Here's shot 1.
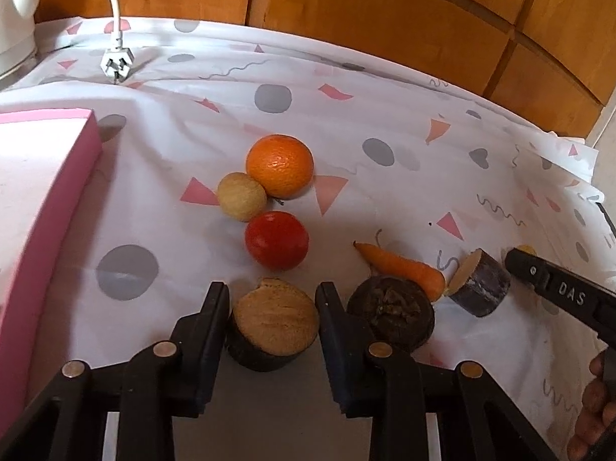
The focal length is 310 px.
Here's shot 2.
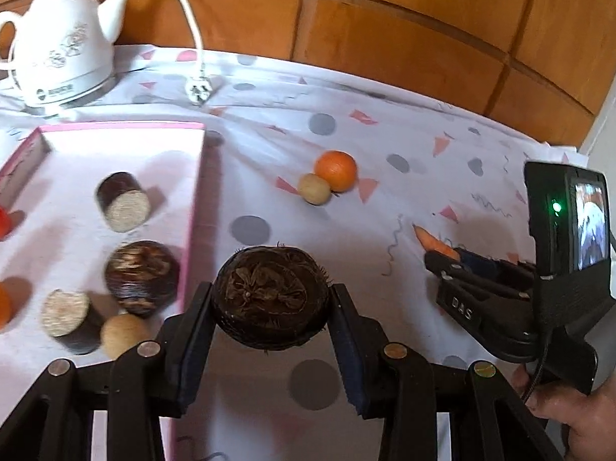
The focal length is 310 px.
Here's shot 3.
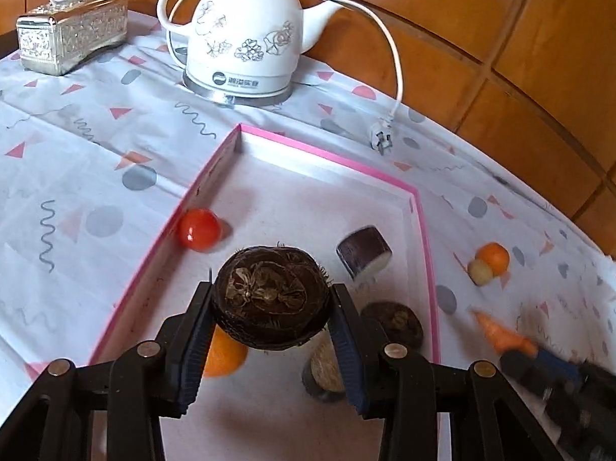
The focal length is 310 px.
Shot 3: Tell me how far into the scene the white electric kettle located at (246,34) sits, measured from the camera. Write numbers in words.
Twelve inches.
